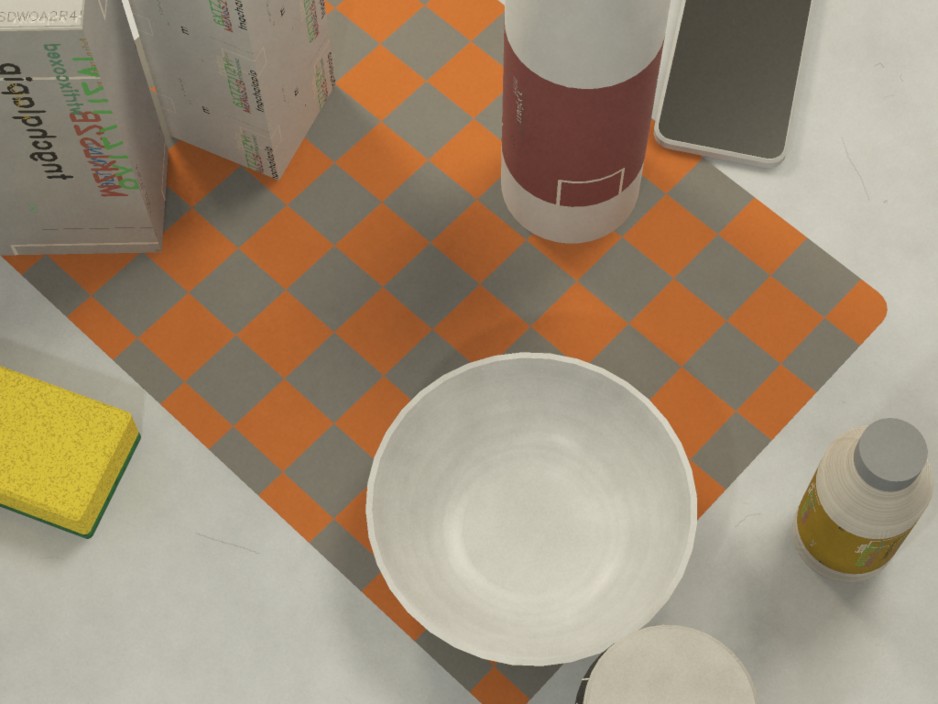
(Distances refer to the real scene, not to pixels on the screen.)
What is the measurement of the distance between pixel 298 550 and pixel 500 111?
0.276 metres

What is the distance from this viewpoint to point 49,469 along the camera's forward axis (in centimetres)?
85.1

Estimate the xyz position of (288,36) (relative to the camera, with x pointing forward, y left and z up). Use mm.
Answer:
(878, 92, 160)

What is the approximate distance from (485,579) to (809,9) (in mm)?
384

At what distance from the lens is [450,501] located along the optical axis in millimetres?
870

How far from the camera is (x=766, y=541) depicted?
2.840 feet

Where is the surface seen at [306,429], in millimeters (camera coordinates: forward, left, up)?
(892, 84, -40)

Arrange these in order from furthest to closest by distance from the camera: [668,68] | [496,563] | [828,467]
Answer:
1. [668,68]
2. [496,563]
3. [828,467]

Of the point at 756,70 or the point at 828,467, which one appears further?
the point at 756,70

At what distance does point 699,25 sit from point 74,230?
367 millimetres

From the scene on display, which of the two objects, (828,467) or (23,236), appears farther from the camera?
(23,236)

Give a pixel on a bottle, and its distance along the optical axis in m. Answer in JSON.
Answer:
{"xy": [863, 500], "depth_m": 0.777}

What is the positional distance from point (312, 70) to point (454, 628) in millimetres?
314

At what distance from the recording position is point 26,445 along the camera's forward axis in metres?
0.856

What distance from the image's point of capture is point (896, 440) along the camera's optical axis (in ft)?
2.511

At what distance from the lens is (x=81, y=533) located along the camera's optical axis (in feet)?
2.819

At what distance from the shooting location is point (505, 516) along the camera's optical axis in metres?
0.867

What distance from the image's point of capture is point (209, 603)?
2.801 ft
